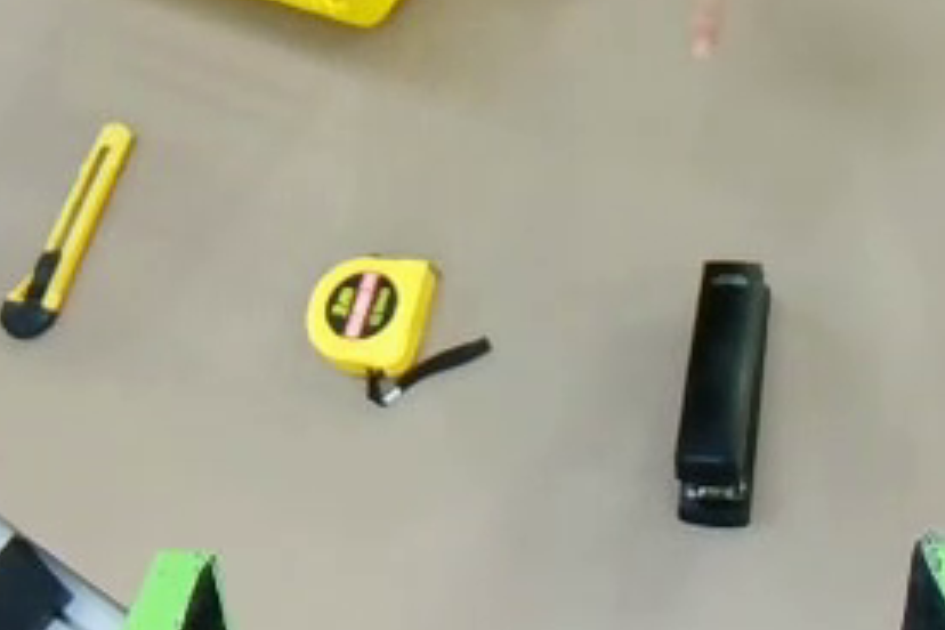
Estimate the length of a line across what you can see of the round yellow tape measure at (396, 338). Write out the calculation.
Actual span ≈ 7.3 cm
Opposite edges: (345, 263), (424, 379)
Span in pixels = √((424 - 345)² + (379 - 263)²) = 140 px
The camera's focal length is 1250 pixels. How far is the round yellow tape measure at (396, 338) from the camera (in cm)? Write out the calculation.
Distance = focal length · actual span / span in pixels = 1250 · 7.3 / 140 = 65.2 cm
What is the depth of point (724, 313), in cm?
55.5
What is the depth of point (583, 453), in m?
0.572
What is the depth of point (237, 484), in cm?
59.7
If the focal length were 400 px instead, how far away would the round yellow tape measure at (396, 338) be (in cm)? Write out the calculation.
Distance = focal length · actual span / span in pixels = 400 · 7.3 / 140 = 20.9 cm
